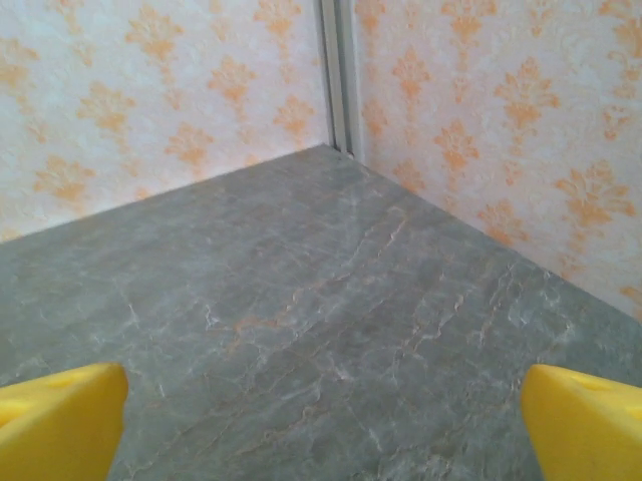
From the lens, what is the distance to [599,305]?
246mm

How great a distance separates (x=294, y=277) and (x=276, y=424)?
0.12 m

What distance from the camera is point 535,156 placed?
0.32 m

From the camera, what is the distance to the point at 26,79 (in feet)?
1.24

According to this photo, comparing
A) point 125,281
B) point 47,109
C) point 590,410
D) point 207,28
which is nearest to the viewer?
point 590,410

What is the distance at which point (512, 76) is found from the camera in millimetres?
311

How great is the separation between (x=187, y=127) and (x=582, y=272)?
0.43 m

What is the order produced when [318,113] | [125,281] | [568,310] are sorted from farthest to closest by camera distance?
[318,113] → [125,281] → [568,310]

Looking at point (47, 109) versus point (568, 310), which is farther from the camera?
point (47, 109)

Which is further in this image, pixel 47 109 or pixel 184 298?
pixel 47 109

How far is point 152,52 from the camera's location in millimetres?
417

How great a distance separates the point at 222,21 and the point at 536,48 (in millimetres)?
327

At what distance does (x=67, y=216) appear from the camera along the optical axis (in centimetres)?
43.8

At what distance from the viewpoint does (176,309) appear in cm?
28.7

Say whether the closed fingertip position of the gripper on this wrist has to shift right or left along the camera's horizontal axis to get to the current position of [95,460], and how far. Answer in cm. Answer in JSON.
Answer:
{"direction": "left", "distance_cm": 4.8}

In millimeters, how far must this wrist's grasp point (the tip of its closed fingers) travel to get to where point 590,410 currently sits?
53

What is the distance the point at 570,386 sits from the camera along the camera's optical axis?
0.08m

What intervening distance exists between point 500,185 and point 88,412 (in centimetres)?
36.2

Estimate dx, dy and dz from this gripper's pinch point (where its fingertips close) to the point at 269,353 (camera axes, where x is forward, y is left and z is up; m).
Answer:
(0.150, 0.035, -0.037)

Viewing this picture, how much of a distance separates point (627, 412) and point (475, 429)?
0.456ft

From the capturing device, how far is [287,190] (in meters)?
0.43

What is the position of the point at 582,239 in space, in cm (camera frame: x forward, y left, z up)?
(30.8, -20.4, -0.2)

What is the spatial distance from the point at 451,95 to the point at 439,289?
204 millimetres

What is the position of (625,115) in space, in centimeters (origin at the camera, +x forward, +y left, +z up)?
(25.3, -19.6, 7.9)

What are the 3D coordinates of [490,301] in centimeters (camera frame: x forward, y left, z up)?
(26.0, -11.0, -4.3)

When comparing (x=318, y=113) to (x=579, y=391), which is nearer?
(x=579, y=391)

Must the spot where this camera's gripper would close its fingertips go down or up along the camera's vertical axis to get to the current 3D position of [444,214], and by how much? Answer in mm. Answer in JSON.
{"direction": "up", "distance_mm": 55}
